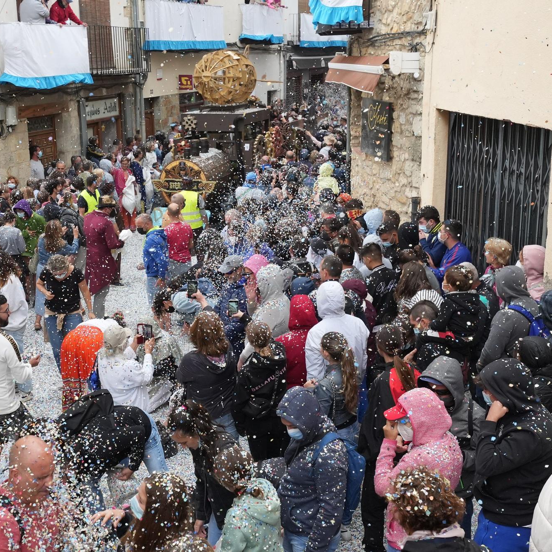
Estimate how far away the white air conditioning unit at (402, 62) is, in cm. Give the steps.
Edge pixels: (389, 63), (419, 63)
Real span ≈ 33.5 cm
Span in the image = 419 - 389 = 30 px
Focal length ≈ 710 px
Depth = focal length × real span / span in the image = 710 × 33.5 / 30 = 792.8 cm
